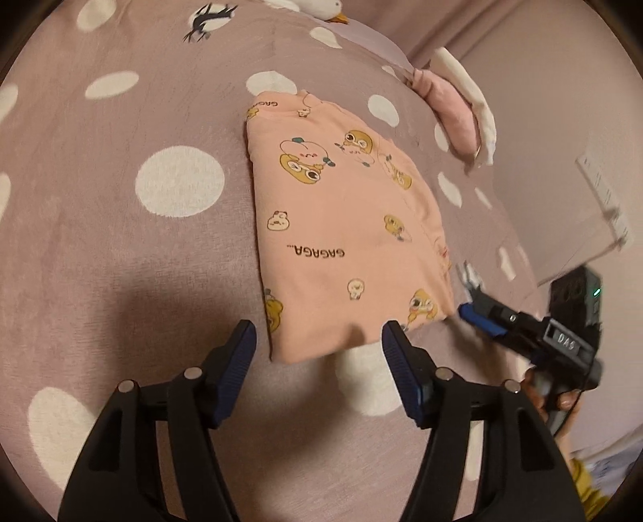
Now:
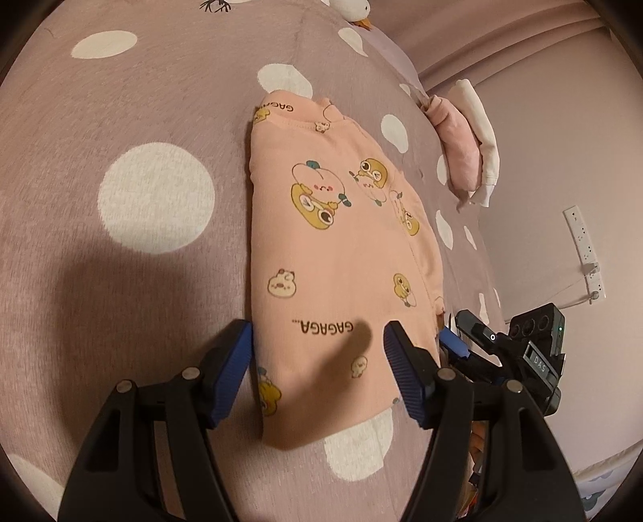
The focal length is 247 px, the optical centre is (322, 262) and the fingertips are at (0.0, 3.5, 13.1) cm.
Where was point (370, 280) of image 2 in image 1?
[359, 219]
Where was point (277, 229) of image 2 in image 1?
[271, 186]
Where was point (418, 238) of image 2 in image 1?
[412, 191]
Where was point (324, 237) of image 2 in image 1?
[312, 189]
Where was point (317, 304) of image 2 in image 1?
[309, 235]
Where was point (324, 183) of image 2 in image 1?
[309, 152]
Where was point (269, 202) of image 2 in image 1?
[263, 169]
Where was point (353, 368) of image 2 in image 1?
[349, 289]
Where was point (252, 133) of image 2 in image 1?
[247, 128]
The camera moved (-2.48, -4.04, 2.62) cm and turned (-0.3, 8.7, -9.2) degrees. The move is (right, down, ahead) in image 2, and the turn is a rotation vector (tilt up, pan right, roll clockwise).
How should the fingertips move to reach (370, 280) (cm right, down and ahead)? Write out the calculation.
In image 1: (359, 219)
Lens distortion: small
Without the rotation = (359, 219) rotated by (0.3, -8.7, 9.2) degrees = (328, 222)
Parallax in y = 222 - 280 = -58 px
Pixels from centre = 222 - 262 = -40 px
Depth = (focal length * move down - pixels from centre * move ahead) / parallax = (247 * (-4.04) - (-40) * 2.62) / (-58) = (-997.88 - (-104.8)) / (-58) = -893.08 / (-58) = 15.4 cm
Right of the camera = (x - centre x) * depth / focal length = (370 - 322) * 15.4 / 247 = 3.0 cm
Down from the camera = (y - centre y) * depth / focal length = (280 - 262) * 15.4 / 247 = 1.1 cm
From the fingertips = (right, down, depth) - fingertips = (3.0, 1.1, 15.4) - (0.0, 3.5, 13.1) = (3.0, -2.4, 2.3) cm
Would the fingertips close on that exact spot? no
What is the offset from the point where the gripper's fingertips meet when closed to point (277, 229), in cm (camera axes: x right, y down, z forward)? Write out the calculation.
In image 1: (271, 186)
Lens distortion: small
Without the rotation = (271, 186) rotated by (0.3, -8.7, 9.2) degrees = (244, 171)
Parallax in y = 171 - 229 = -58 px
Pixels from centre = 171 - 262 = -91 px
Depth = (focal length * move down - pixels from centre * move ahead) / parallax = (247 * (-4.04) - (-91) * 2.62) / (-58) = (-997.88 - (-238.42)) / (-58) = -759.46 / (-58) = 13.1 cm
Right of the camera = (x - centre x) * depth / focal length = (277 - 322) * 13.1 / 247 = -2.4 cm
Down from the camera = (y - centre y) * depth / focal length = (229 - 262) * 13.1 / 247 = -1.8 cm
From the fingertips = (right, down, depth) - fingertips = (-2.4, -1.8, 13.1) - (0.0, 3.5, 13.1) = (-2.4, -5.3, 0.0) cm
Would the fingertips close on that exact spot? no
